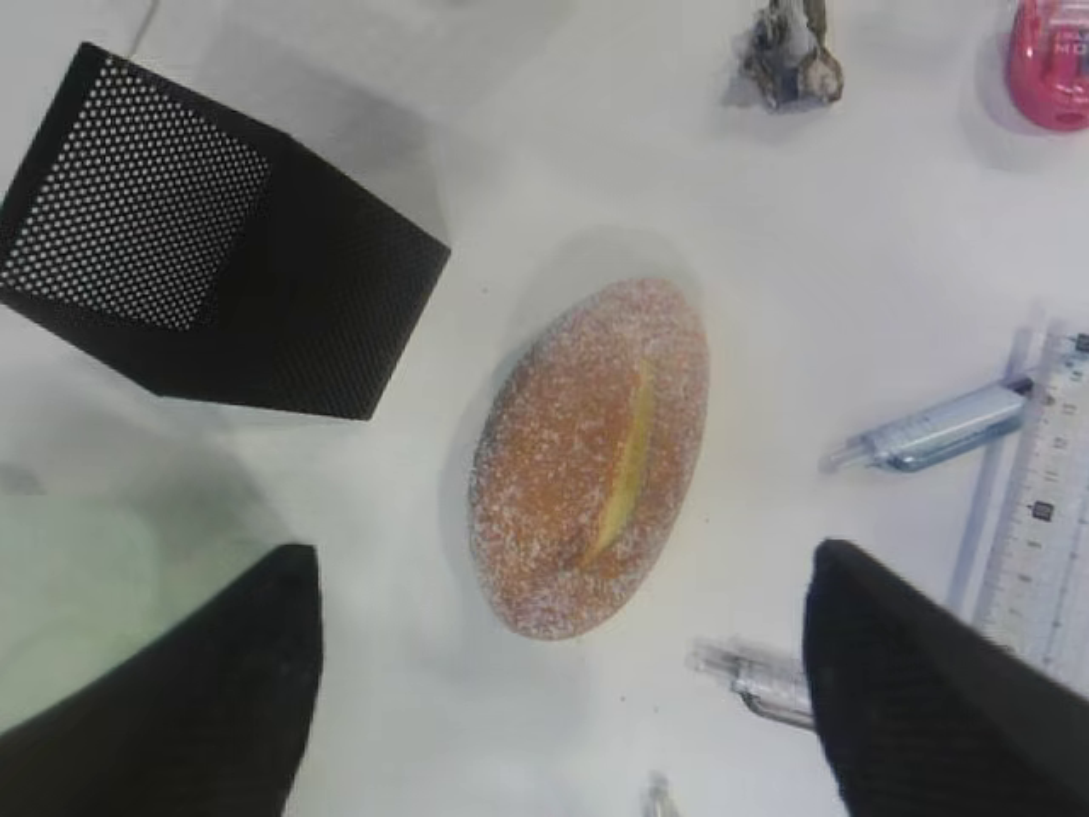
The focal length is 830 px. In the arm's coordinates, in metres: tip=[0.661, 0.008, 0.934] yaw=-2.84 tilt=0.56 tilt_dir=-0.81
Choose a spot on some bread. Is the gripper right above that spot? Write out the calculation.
Bread: at (587, 462)
Going straight down, the gripper lands at: (669, 546)
Offset right in the picture ≈ -0.019 m
Offset up in the picture ≈ 0.023 m
Picture right, in the arm's axes = (cos(yaw), sin(yaw)) = (cos(-2.84), sin(-2.84)) = (-0.955, -0.297)
Picture up, in the arm's axes = (-sin(yaw), cos(yaw)) = (0.297, -0.955)
Move = offset right × picture right + offset up × picture up = -0.019 × (-0.955, -0.297) + 0.023 × (0.297, -0.955) = (0.025, -0.016) m
Goal = tip + move = (0.661, 0.008) + (0.025, -0.016) = (0.686, -0.008) m
Length of the move = √(0.025² + (-0.016)²) = 0.030 m
Lined up (within 0.02 m)? 0.030 ≥ 0.02, so no
